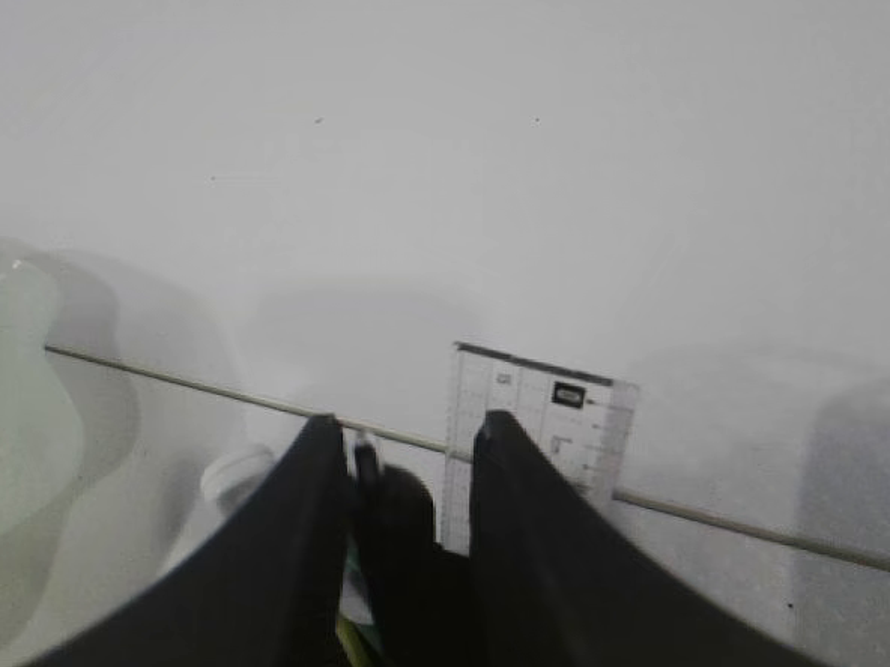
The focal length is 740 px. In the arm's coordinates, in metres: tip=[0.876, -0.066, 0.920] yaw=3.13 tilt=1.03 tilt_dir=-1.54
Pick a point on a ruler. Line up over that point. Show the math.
Ruler: at (575, 413)
Where the gripper would land: (411, 477)
Offset right in the image ~ 0.028 m
Offset up in the image ~ 0.000 m
Image right, in the arm's axes = (cos(yaw), sin(yaw)) = (cos(3.13), sin(3.13)) = (-1.000, 0.012)
Image up, in the arm's axes = (-sin(yaw), cos(yaw)) = (-0.012, -1.000)
Move = offset right * image right + offset up * image up = 0.028 * (-1.000, 0.012) + 0.000 * (-0.012, -1.000) = (-0.028, 0.000) m
Goal = tip + move = (0.876, -0.066) + (-0.028, 0.000) = (0.848, -0.066) m
Distance to move = sqrt((-0.028)**2 + 0.000**2) = 0.028 m
Lined up to begin with (within 0.02 m)? 0.028 >= 0.02, so no
